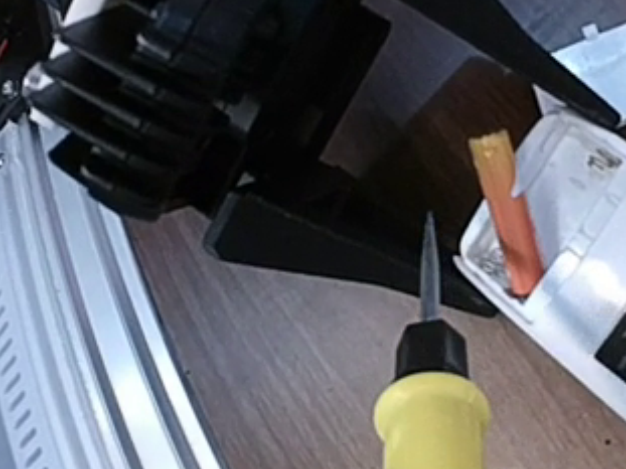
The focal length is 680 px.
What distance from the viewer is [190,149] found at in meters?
0.094

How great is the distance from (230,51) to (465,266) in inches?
4.40

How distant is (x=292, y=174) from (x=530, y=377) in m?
0.093

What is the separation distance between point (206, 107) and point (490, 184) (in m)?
0.096

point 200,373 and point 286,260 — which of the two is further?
point 200,373

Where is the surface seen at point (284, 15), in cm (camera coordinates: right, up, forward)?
(-0.7, 5.1, 15.5)

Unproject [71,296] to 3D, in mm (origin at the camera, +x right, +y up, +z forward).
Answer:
(-122, -33, 331)

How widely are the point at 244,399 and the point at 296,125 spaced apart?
4.46 inches

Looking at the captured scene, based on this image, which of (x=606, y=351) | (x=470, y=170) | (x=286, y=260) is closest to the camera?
(x=606, y=351)

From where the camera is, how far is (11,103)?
407 mm

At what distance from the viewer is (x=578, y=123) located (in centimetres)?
16.1

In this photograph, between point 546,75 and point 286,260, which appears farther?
point 286,260

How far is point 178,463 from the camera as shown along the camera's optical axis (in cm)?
26.6

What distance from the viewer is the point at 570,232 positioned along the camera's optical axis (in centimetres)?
15.9

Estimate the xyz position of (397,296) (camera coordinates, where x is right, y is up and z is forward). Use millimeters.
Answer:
(28, -21, 228)

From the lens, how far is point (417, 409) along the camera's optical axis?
0.101 metres

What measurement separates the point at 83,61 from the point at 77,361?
0.256 meters

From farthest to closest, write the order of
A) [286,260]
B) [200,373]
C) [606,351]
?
[200,373] → [286,260] → [606,351]

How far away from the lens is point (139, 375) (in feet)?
0.948

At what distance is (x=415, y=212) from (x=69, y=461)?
0.668 ft

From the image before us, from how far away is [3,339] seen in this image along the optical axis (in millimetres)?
357

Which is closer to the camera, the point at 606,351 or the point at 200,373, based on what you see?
the point at 606,351

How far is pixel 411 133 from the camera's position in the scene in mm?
241
